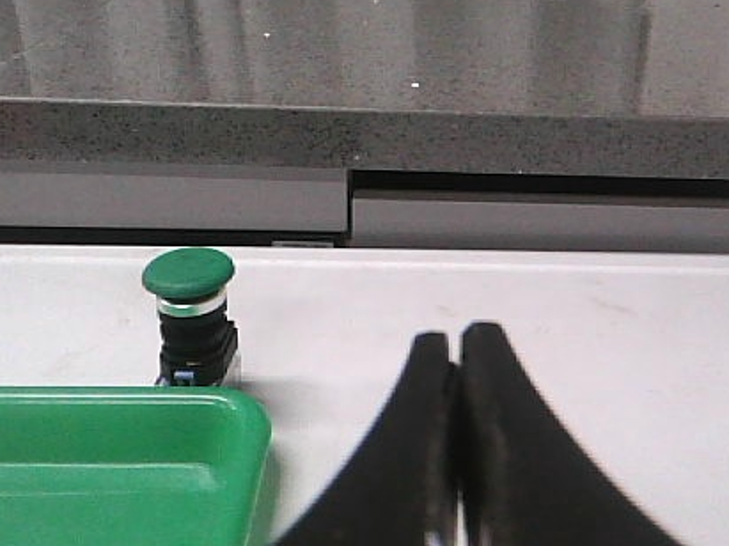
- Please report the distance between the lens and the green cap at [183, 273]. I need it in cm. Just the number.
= 38.3
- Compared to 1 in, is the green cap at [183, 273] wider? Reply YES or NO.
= YES
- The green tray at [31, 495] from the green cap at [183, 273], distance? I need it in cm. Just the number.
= 10.7
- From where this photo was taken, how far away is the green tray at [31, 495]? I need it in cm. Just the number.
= 36.4
